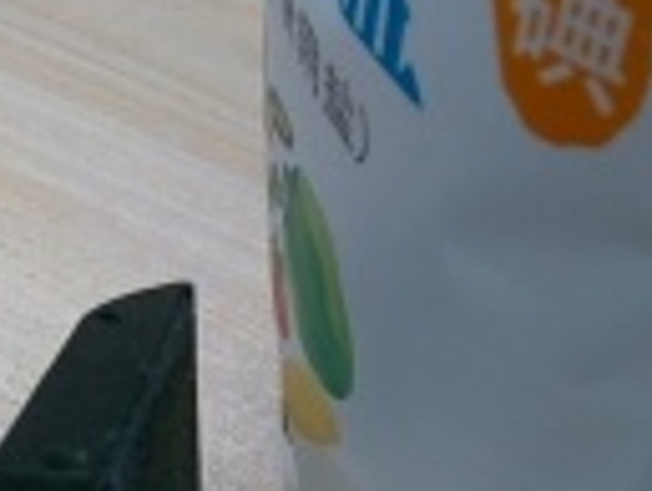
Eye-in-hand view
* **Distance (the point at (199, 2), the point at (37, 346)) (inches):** 3.8
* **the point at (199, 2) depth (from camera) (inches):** 9.4
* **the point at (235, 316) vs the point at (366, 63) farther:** point at (235, 316)
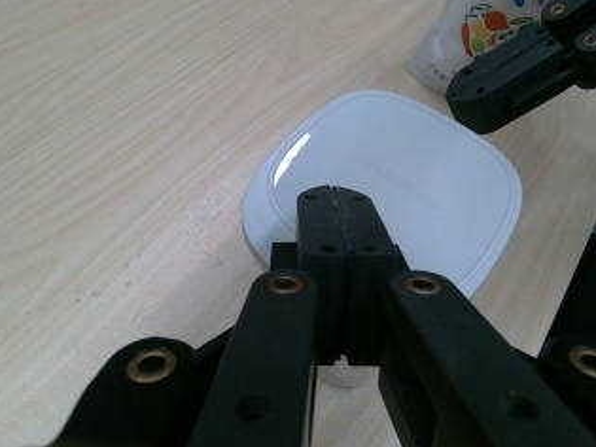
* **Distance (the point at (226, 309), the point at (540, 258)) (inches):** 7.7
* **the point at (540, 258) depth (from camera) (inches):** 10.1
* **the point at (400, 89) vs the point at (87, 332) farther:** point at (400, 89)
